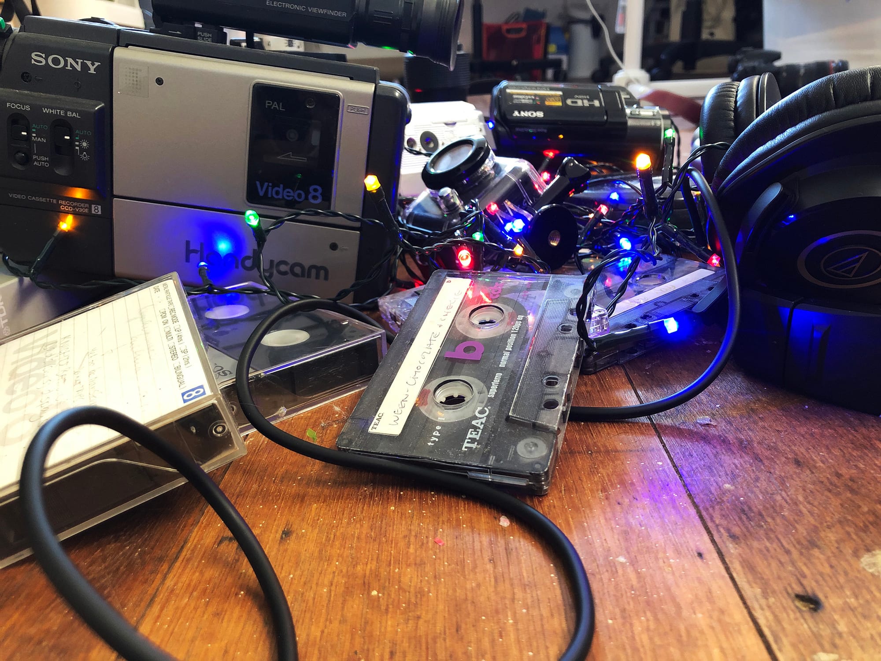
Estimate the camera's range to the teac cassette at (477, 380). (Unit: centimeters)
29.0cm
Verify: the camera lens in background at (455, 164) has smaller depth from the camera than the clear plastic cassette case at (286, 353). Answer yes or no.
no
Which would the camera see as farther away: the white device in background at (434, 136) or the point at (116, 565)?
the white device in background at (434, 136)
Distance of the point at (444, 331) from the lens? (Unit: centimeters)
31.9cm
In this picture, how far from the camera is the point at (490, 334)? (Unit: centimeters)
31.4cm
